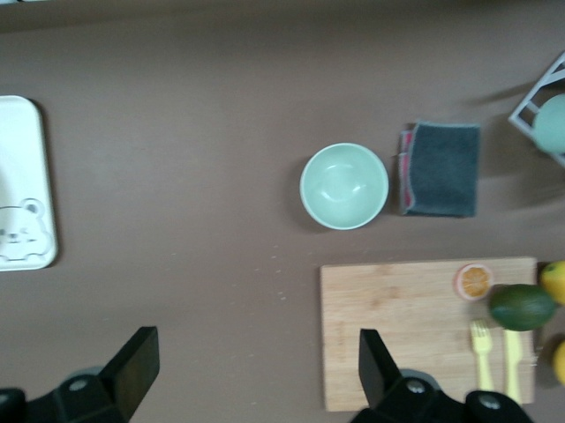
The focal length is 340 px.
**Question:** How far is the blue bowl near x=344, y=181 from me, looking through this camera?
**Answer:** 509 millimetres

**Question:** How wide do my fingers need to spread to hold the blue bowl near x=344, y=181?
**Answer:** 120 millimetres

